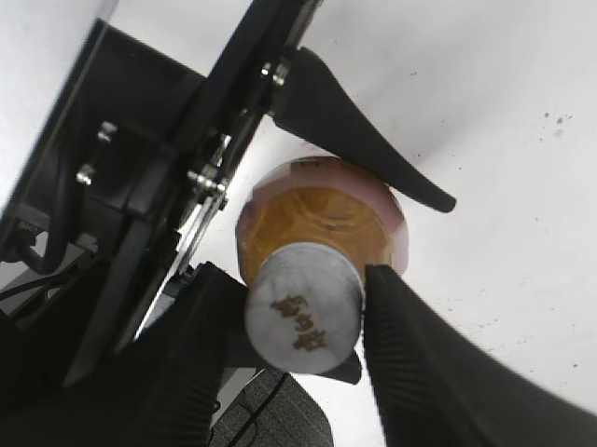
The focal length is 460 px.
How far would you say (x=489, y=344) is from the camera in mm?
333

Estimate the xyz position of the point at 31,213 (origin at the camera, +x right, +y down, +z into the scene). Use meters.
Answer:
(-0.080, 0.002, 0.138)

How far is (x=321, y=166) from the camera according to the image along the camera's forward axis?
0.528 feet

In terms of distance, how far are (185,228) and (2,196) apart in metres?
0.096

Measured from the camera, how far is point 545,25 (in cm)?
29.5

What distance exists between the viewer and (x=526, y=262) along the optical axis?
0.321 metres

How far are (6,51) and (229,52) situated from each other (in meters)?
0.077

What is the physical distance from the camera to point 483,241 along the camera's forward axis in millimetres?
321

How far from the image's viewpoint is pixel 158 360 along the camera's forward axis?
0.077 metres

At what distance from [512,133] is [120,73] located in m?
0.263

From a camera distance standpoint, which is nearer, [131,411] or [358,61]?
[131,411]

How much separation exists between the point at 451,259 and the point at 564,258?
0.247 feet

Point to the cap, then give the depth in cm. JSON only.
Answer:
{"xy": [304, 307], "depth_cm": 11.0}

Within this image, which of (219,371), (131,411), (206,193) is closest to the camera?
(131,411)

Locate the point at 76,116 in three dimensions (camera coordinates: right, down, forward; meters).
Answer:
(-0.059, -0.024, 0.121)

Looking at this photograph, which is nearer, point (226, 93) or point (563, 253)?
point (226, 93)

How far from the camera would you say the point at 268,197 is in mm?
156

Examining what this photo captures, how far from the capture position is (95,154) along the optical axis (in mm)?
120
